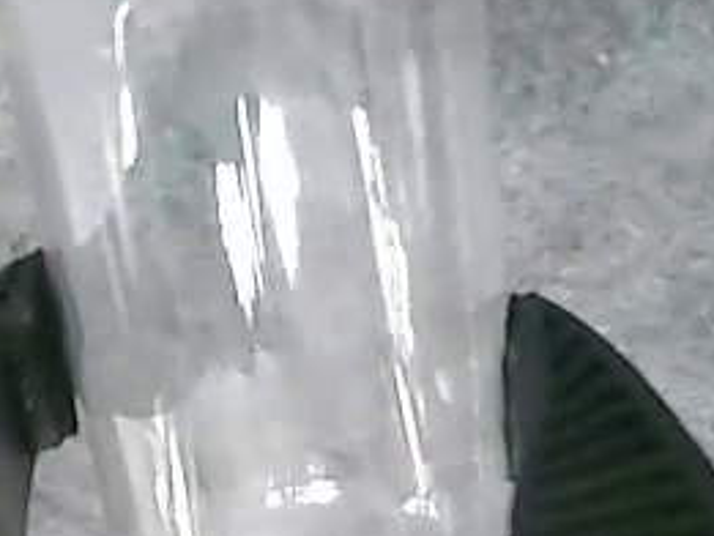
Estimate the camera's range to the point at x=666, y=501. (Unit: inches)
Approximately 4.0 inches.
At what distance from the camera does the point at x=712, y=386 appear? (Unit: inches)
Looks like 6.4 inches.
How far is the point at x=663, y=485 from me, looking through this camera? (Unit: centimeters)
That's 10.5 centimeters.
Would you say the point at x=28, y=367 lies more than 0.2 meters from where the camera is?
No.
